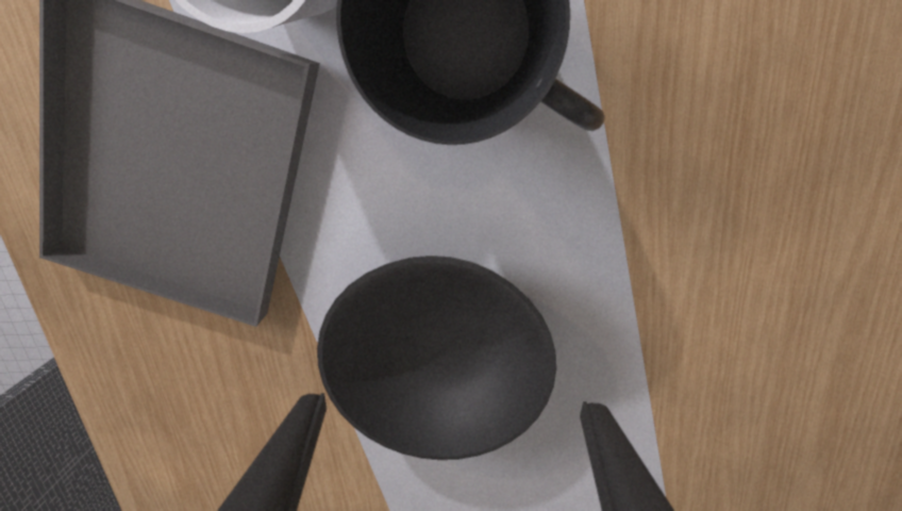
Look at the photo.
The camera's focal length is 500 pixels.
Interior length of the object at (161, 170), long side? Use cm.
approx. 15.6 cm

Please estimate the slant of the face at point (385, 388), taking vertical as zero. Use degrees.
approx. 40°

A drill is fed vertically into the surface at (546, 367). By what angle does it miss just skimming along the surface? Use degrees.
approx. 21°

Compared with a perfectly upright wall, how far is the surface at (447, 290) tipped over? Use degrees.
approx. 85°

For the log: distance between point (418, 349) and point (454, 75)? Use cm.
approx. 16.8 cm

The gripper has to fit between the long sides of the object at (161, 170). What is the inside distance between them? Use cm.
approx. 13.1 cm

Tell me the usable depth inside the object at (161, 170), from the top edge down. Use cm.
approx. 1.5 cm

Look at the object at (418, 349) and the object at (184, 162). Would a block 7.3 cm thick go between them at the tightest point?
no

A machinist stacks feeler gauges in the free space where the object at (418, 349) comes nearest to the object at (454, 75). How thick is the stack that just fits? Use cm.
approx. 6.9 cm

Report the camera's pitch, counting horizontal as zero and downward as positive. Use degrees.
approx. 67°

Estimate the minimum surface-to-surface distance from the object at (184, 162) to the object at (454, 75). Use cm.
approx. 4.4 cm

